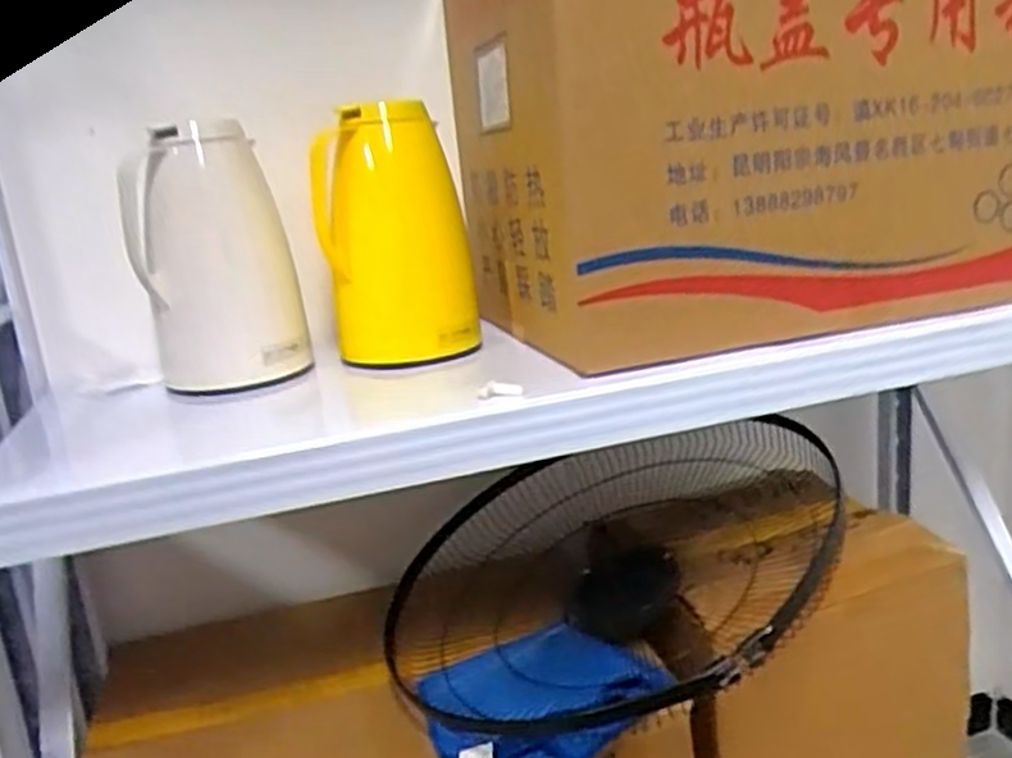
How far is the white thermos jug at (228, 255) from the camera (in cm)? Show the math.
Opposite edges: (169, 124), (245, 391)
True span ≈ 28.1 cm
Span in pixels = √((245 - 169)² + (391 - 124)²) = 278 px
Focal length ≈ 890 px
Depth = focal length × true span / span in pixels = 890 × 28.1 / 278 = 90.0 cm
